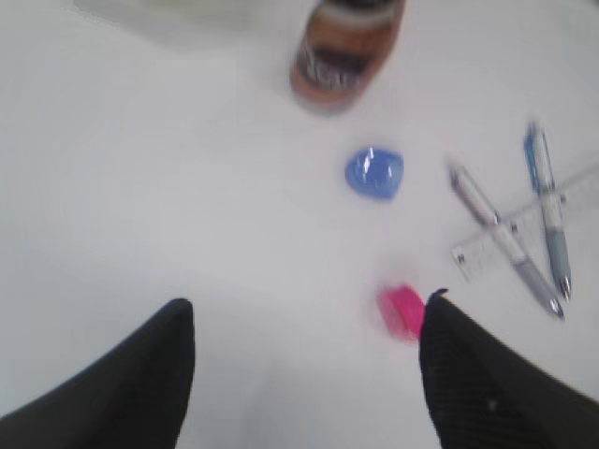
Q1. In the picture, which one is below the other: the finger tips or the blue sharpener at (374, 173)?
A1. In the picture, the finger tips are below the blue sharpener at (374, 173).

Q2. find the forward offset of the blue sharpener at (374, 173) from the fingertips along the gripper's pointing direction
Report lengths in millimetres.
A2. The blue sharpener at (374, 173): 212 millimetres.

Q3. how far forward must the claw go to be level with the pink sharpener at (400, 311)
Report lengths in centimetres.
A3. 14.7 centimetres along the approach axis.

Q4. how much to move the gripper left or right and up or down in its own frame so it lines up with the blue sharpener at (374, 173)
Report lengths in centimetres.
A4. The gripper should go 4.9 centimetres to the right and 2.1 centimetres down.

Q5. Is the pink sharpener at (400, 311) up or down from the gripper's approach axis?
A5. To aim directly at the pink sharpener at (400, 311), the end effector must shift, in its own frame, down.

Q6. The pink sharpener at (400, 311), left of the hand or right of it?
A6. Confirmed: right.

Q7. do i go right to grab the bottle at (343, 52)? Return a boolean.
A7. True

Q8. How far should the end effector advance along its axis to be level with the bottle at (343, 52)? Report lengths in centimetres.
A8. That'd be 17.9 centimetres.

